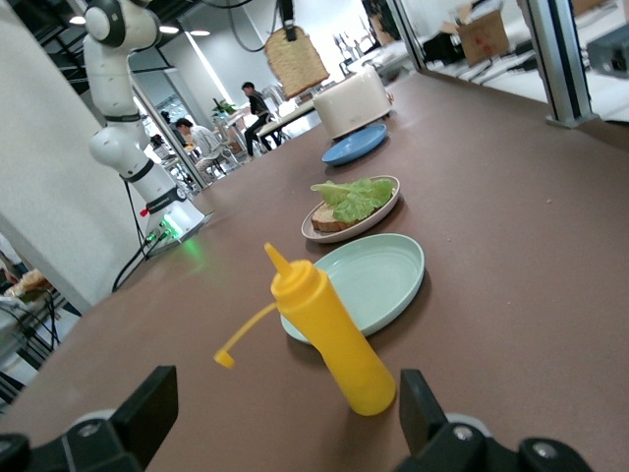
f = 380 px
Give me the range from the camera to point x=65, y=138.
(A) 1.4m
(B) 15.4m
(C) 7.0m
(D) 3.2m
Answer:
(A) 1.4m
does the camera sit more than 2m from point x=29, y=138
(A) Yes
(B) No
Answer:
(B) No
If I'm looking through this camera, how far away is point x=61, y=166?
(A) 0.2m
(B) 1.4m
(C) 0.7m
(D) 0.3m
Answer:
(B) 1.4m
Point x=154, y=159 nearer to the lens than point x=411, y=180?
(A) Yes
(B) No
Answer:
(B) No
